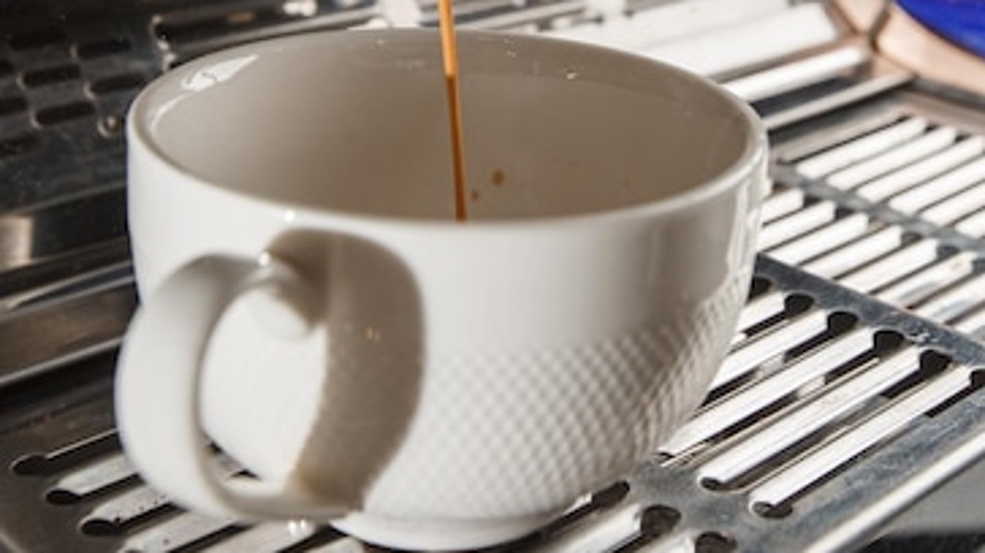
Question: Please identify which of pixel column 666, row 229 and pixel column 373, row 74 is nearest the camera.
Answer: pixel column 666, row 229

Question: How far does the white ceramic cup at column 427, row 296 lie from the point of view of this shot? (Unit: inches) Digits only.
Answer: 15.0

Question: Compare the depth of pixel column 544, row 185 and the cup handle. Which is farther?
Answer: pixel column 544, row 185

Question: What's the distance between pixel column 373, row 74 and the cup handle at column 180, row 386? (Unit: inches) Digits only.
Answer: 4.1

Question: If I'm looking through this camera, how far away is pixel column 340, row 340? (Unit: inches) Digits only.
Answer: 15.1

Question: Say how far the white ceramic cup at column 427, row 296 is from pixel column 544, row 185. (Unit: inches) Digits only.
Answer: 4.4

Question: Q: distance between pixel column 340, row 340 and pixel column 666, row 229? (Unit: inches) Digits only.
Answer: 1.9

